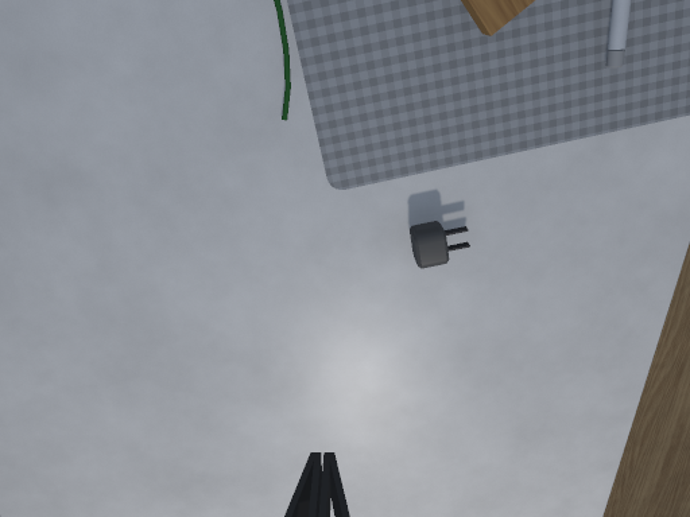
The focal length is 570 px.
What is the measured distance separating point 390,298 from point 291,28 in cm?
20.8

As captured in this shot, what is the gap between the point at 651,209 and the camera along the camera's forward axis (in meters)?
0.431

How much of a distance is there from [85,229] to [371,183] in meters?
0.205

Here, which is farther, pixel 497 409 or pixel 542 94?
pixel 497 409

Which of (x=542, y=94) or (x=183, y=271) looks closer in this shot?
(x=542, y=94)

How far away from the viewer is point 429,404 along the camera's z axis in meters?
0.497

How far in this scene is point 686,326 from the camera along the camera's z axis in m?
1.329

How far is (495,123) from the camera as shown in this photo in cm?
39.4

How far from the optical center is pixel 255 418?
489mm

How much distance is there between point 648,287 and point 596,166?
0.120m

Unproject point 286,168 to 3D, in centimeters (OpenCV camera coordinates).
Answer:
(-4.1, -6.2, 39.7)

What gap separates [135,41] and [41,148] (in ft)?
0.321

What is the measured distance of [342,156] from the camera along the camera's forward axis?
39.6cm

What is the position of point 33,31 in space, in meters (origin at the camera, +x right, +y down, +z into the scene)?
(-0.190, -0.138, 0.349)

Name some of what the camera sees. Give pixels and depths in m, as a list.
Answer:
- plug [433, 244]: 0.401 m

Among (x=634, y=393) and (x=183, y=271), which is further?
(x=634, y=393)

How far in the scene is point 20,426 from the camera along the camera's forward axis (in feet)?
1.561

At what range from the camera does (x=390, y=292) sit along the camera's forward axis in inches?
17.55
